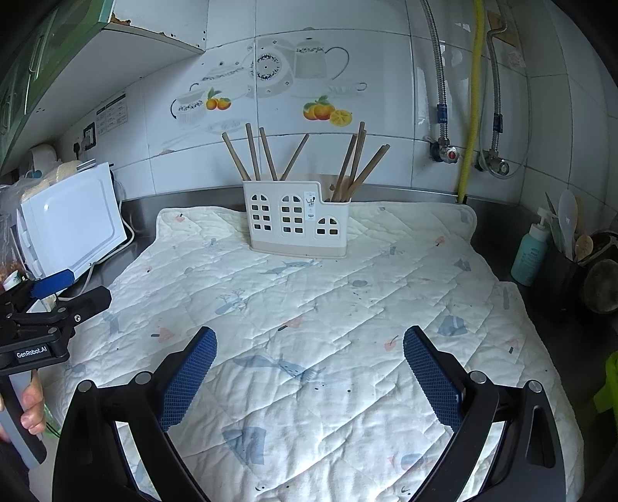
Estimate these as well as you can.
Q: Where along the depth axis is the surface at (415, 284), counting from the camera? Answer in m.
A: 0.355 meters
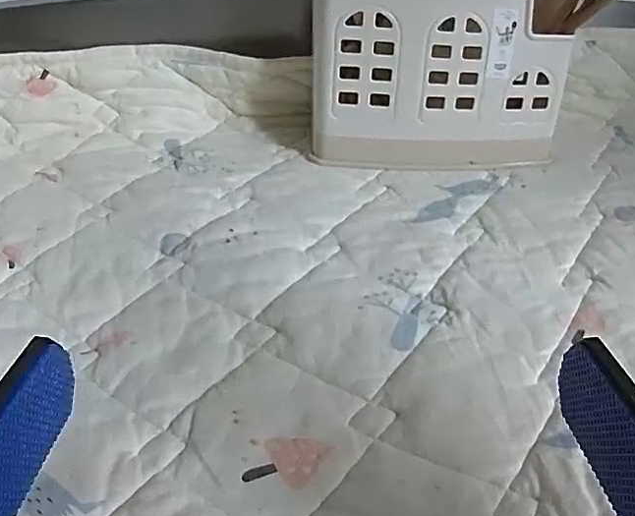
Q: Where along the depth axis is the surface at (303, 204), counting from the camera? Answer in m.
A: 0.399 meters
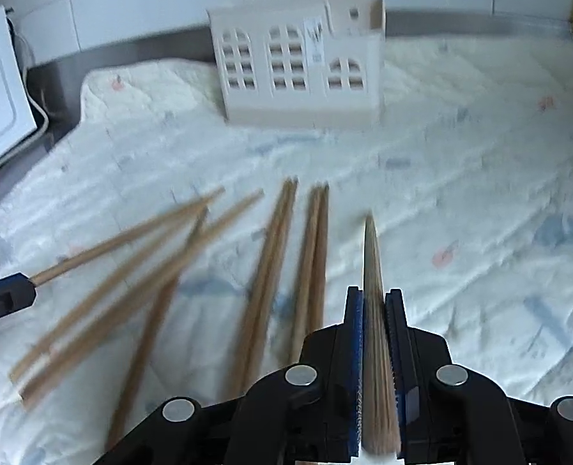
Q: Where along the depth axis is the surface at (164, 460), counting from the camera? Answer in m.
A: 0.055 meters
